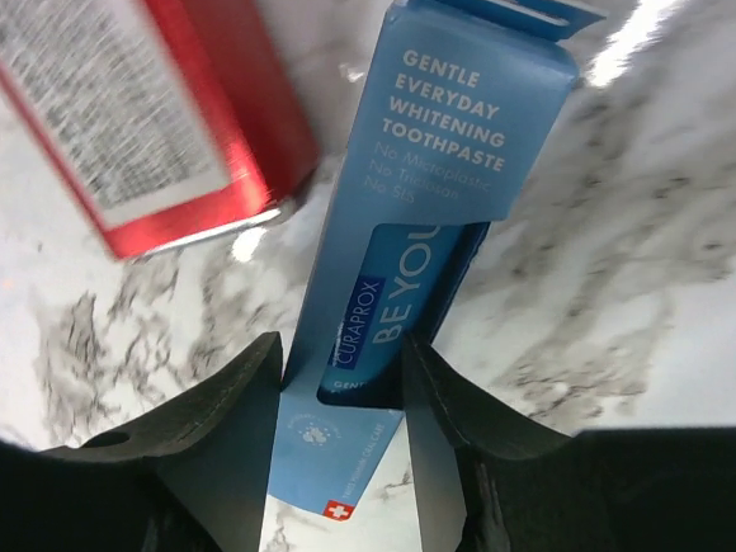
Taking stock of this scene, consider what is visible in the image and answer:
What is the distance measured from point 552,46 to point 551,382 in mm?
108

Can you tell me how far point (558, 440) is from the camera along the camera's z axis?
7.2cm

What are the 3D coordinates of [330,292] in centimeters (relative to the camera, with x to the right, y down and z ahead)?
(-0.9, 0.4, 12.4)

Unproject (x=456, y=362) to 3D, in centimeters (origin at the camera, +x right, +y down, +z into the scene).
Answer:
(3.0, 2.9, 16.8)

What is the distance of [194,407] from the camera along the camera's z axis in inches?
3.50

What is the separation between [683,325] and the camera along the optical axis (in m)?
0.14

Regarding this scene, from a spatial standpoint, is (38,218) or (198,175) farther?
(38,218)

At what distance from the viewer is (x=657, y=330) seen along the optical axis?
0.15 m

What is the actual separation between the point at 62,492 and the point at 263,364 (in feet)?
0.24

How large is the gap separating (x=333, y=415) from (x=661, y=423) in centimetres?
10.9

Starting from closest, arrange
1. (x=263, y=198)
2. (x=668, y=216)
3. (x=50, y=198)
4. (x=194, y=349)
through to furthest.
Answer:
(x=263, y=198) < (x=668, y=216) < (x=50, y=198) < (x=194, y=349)

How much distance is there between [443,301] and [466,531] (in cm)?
7.1

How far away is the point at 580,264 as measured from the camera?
5.54 inches

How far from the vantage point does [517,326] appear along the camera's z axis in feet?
0.51

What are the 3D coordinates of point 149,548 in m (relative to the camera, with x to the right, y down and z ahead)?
(-0.027, 0.034, 0.061)

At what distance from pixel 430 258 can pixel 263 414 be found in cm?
5.5

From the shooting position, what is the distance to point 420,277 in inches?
4.83

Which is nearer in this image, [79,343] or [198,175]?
[198,175]

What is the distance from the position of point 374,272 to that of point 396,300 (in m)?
0.01

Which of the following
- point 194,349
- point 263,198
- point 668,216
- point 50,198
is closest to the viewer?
point 263,198

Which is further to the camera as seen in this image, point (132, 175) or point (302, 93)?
point (302, 93)

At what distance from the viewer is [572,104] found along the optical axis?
119 millimetres

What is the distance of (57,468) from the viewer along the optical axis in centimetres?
4.2
